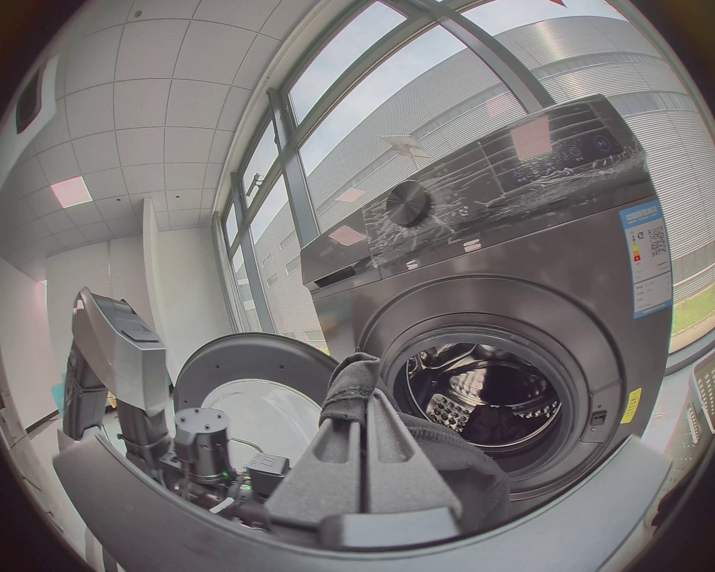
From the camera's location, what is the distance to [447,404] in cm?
49.6

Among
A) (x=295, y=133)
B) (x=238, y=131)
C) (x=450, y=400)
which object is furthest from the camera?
(x=238, y=131)

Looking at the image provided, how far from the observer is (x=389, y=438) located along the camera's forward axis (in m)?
0.055

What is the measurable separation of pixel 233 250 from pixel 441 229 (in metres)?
3.634

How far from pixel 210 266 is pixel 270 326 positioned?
203.5 centimetres

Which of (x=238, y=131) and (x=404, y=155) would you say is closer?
(x=404, y=155)

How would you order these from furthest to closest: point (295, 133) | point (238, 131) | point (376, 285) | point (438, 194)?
point (238, 131) → point (295, 133) → point (376, 285) → point (438, 194)

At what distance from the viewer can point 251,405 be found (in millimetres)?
282

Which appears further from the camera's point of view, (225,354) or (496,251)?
(225,354)

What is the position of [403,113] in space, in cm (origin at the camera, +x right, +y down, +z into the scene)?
(24.7, -90.3, 80.1)

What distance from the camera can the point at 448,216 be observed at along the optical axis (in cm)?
19.9

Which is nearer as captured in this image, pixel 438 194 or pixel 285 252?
pixel 438 194

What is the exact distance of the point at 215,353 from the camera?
11.86 inches

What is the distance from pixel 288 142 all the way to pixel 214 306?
3.034 m

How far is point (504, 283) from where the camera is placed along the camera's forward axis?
0.181m

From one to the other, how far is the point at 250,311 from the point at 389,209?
3182 mm

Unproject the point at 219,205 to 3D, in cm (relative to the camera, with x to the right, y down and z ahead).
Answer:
(-250.8, -145.2, 292.2)

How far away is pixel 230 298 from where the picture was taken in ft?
9.889

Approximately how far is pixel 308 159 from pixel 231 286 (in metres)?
2.721

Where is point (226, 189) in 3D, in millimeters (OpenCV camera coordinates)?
(-2165, -1581, 2640)

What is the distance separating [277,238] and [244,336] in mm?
1763

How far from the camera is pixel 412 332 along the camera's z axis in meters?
0.280

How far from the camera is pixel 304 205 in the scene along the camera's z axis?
1379 mm
